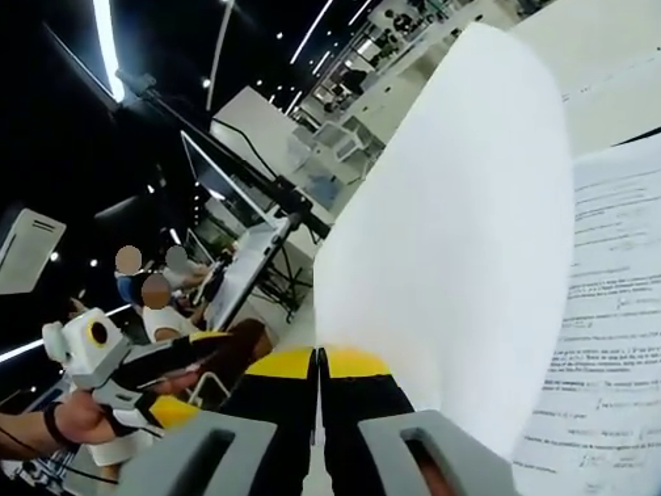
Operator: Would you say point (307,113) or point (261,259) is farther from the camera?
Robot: point (307,113)
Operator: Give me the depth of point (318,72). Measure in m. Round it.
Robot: approx. 4.8 metres
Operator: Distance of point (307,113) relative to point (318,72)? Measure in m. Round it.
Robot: approx. 0.9 metres
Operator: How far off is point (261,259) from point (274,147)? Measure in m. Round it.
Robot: approx. 4.1 metres
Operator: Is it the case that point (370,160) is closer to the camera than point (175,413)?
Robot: no
